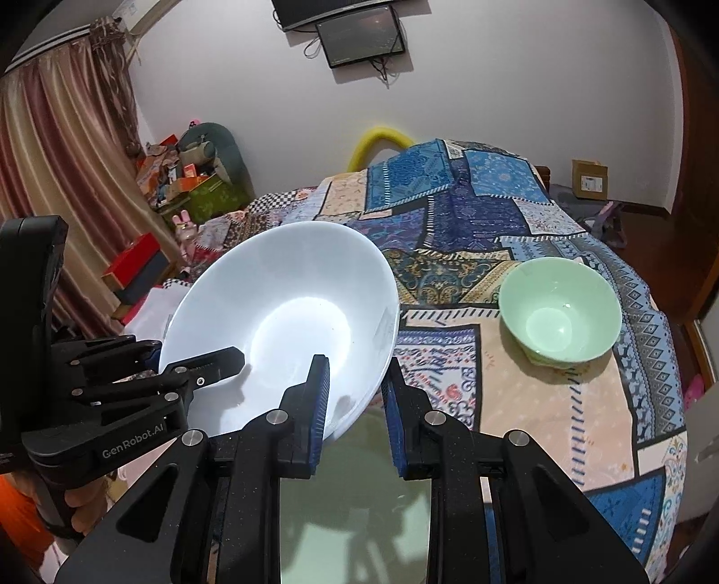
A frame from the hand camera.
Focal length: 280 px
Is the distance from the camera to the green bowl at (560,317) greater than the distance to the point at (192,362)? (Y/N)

Y.

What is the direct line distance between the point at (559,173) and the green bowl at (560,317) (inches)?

Straight line: 59.7 inches.

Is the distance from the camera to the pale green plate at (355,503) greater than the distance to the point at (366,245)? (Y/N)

Y.

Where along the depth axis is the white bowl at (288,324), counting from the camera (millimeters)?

The camera is 179 millimeters from the white bowl at (288,324).

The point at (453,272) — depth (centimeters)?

Close to 33.4 centimeters.

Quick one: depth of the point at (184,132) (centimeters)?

That's 145.9 centimeters.

